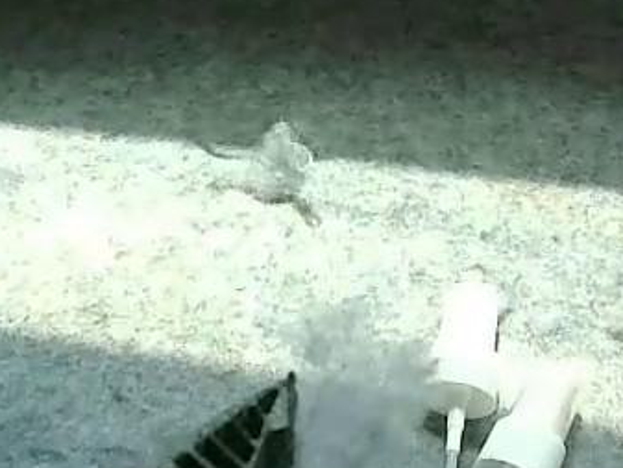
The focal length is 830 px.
- Which is the closer of the two, the spot at column 224, row 47 or the spot at column 620, row 459?
- the spot at column 620, row 459
- How far does the spot at column 474, row 215 lie from the point of view of this shot (centimetres)? A rough figure will do.
- approximately 31 cm
- What's the as-the-crow-flies distance from the spot at column 109, row 267 to the spot at column 224, row 47 (centimetres)? A rough figure will do.
- approximately 13 cm
- is the spot at column 383, row 291 more distant from the lens than the spot at column 278, row 69
Write 1 for yes and 0 for no.
- 0
- Which lies at the greater depth: the spot at column 535, row 24 or the spot at column 109, row 267?
- the spot at column 535, row 24
- How far is the spot at column 620, row 459 to the spot at column 278, row 69 (centimetres)? A rough figure will do.
- approximately 21 cm
